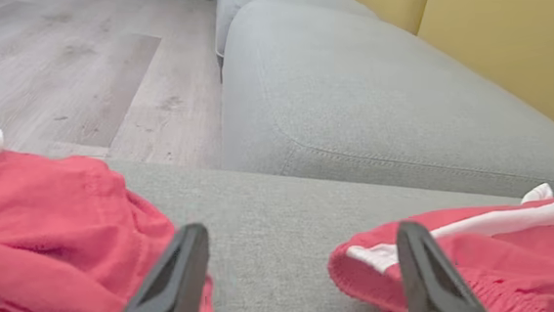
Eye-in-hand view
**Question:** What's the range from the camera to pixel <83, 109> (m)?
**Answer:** About 1.362 meters.

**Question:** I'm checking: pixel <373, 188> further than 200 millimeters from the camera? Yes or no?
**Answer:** Yes.

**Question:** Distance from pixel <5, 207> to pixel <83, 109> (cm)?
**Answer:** 123.0 centimeters

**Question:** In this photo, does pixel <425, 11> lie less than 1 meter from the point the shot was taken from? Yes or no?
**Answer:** No.

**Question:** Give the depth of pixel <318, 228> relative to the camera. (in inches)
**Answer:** About 12.1 inches.

